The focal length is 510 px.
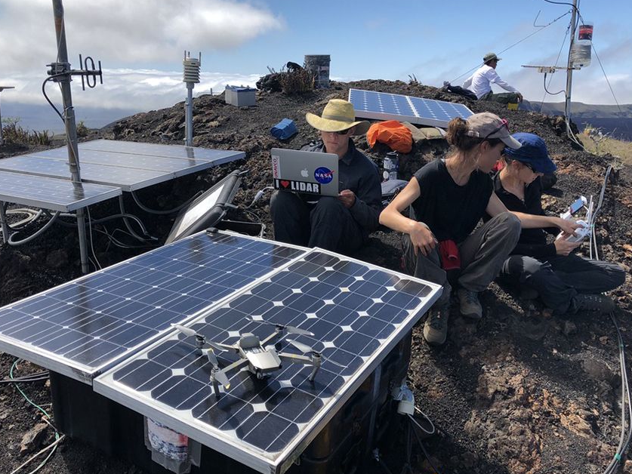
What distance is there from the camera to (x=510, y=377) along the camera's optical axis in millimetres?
3547

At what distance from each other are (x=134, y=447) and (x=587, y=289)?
3.58 meters

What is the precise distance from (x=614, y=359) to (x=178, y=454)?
10.5ft

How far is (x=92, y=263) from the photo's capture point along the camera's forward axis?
532 centimetres

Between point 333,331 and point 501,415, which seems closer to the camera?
point 333,331

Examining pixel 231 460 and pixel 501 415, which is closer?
pixel 231 460

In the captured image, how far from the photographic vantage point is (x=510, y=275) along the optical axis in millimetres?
4182

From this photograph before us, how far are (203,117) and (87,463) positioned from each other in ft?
24.3

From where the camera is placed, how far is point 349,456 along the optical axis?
8.14 ft

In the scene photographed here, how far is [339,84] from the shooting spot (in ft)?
39.3

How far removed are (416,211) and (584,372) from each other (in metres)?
1.63

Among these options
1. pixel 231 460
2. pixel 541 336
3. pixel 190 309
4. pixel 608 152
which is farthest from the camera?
pixel 608 152

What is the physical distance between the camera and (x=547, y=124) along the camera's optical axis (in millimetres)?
9725

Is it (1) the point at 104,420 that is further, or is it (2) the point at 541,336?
(2) the point at 541,336

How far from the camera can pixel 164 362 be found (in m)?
2.16

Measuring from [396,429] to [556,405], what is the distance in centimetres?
109

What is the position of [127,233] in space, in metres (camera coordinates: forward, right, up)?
(5.78, -2.14, 0.04)

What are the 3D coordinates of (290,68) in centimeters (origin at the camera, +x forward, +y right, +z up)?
(1120, -56, 368)

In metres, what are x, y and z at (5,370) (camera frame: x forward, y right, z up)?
(3.76, -2.31, -0.99)

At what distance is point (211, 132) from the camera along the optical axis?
8.81m

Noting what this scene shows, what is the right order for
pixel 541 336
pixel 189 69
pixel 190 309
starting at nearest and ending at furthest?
1. pixel 190 309
2. pixel 541 336
3. pixel 189 69

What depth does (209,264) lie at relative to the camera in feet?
10.9

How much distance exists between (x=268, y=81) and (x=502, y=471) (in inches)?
380
